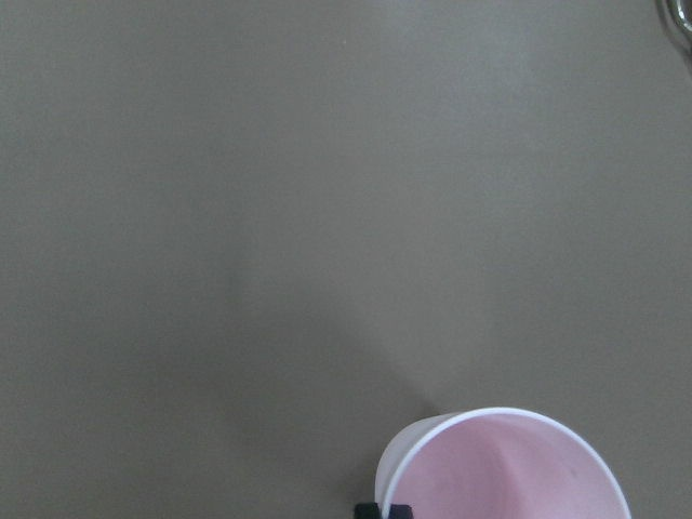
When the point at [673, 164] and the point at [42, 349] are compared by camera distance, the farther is the point at [673, 164].
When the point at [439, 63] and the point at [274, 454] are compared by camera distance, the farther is the point at [439, 63].
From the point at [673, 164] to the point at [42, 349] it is 36.4 centimeters.
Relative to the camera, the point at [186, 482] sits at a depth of 23.1 centimeters.
